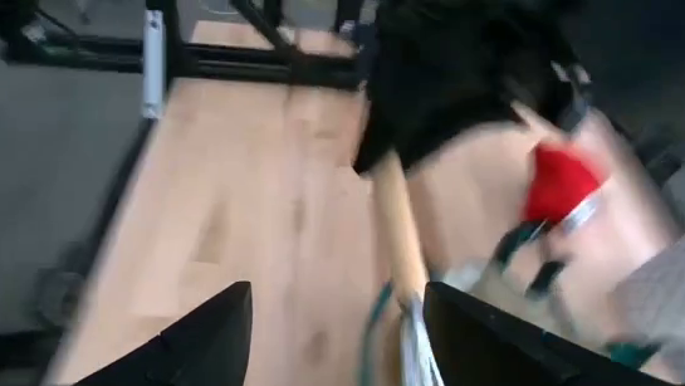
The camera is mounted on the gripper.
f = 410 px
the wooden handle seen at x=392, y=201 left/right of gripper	Right
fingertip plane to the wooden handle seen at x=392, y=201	5 inches
